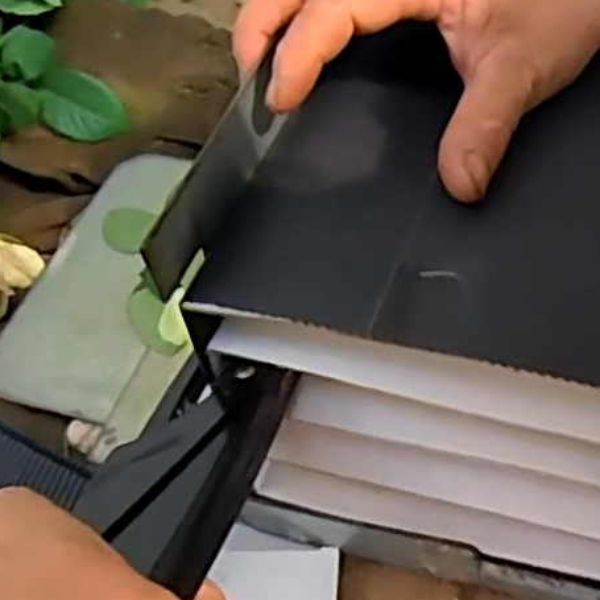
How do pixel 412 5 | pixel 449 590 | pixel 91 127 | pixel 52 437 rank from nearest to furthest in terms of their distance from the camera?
pixel 412 5 < pixel 449 590 < pixel 52 437 < pixel 91 127

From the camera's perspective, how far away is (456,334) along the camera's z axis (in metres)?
0.252

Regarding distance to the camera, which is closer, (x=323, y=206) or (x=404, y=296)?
(x=404, y=296)

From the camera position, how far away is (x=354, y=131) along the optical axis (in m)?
0.321

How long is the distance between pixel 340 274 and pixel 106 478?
3.64 inches

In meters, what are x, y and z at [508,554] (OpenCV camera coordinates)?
(0.080, 0.098, 0.334)

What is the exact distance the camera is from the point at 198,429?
277mm

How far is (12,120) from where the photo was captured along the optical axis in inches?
20.75

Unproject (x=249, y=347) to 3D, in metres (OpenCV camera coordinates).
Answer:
(-0.016, 0.016, 0.293)

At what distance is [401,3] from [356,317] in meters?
0.108

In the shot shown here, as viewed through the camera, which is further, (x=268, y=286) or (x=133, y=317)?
(x=133, y=317)

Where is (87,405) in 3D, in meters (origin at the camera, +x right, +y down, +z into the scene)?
(-0.098, 0.049, 0.422)

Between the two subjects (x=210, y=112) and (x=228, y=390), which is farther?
(x=210, y=112)

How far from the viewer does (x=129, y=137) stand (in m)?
0.544

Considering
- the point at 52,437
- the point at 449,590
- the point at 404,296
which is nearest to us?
the point at 404,296

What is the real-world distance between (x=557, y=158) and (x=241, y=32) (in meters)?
0.118

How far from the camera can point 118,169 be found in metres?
0.527

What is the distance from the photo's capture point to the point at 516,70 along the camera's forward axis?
296 mm

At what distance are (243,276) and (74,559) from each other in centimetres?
10.6

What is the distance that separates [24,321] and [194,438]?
219mm

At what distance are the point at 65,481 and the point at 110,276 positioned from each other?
0.496 ft

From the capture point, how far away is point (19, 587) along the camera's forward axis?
197 mm

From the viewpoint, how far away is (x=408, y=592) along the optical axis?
36.4cm
